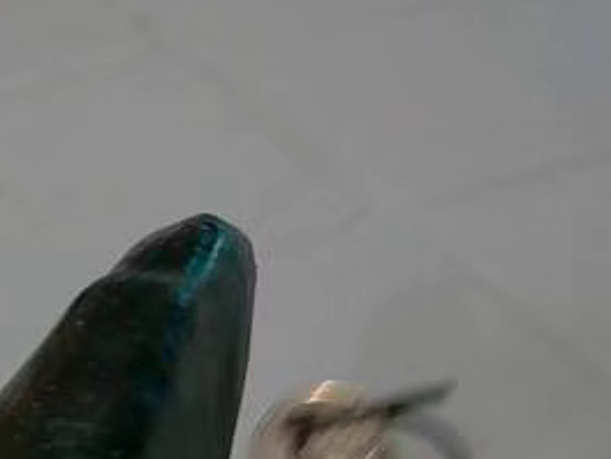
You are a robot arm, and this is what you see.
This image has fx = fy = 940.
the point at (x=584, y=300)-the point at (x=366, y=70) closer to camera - The point at (x=584, y=300)
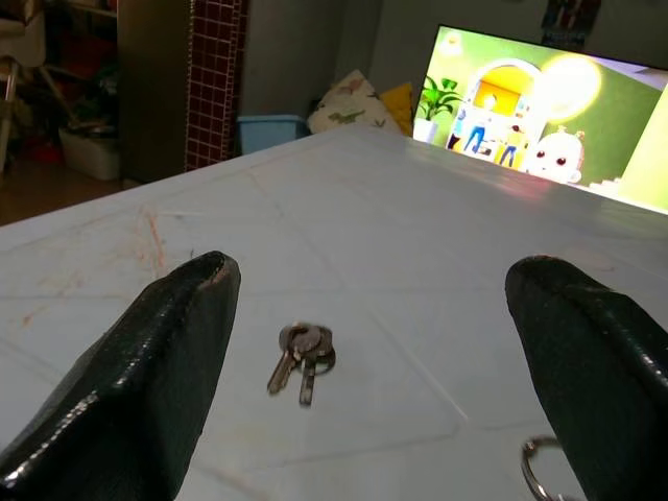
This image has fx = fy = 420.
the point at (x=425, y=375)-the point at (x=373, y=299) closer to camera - The point at (x=425, y=375)
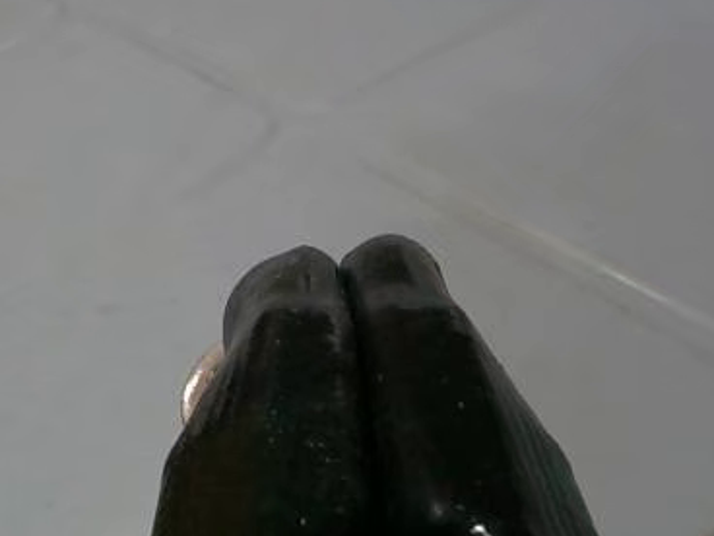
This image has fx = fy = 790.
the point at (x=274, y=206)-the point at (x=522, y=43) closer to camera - The point at (x=274, y=206)
